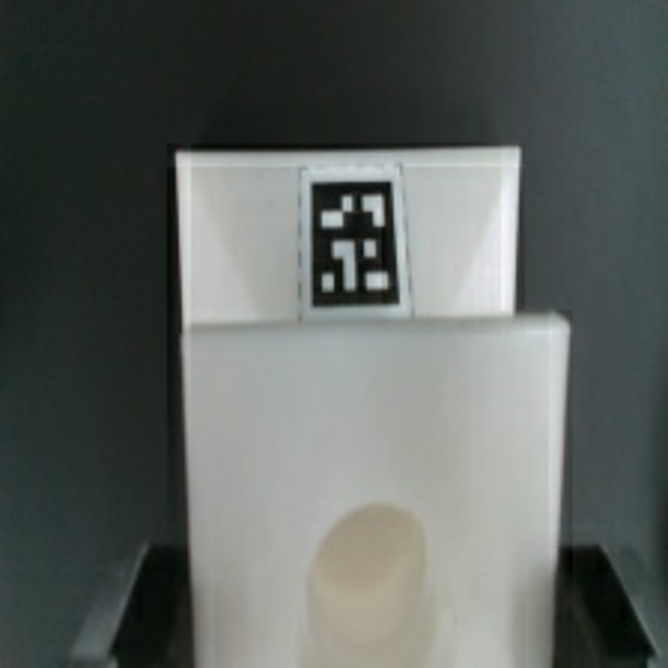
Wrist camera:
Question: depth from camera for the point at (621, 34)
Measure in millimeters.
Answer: About 135 mm from the camera.

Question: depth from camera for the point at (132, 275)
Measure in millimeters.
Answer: About 134 mm from the camera.

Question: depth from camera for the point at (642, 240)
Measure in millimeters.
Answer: About 141 mm from the camera.

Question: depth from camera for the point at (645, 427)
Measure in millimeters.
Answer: About 146 mm from the camera.

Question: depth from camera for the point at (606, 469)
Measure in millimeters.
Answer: About 146 mm from the camera.

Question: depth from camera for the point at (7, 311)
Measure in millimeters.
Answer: About 132 mm from the camera.

